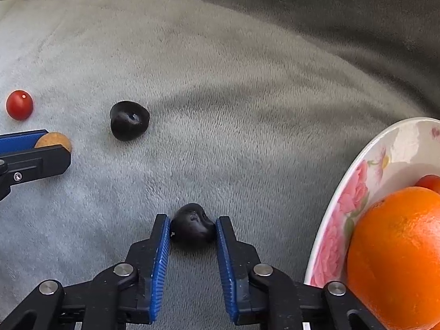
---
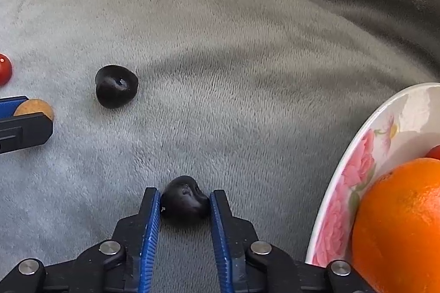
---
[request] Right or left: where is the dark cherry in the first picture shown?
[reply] left
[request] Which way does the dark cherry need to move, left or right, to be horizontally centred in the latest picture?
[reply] right
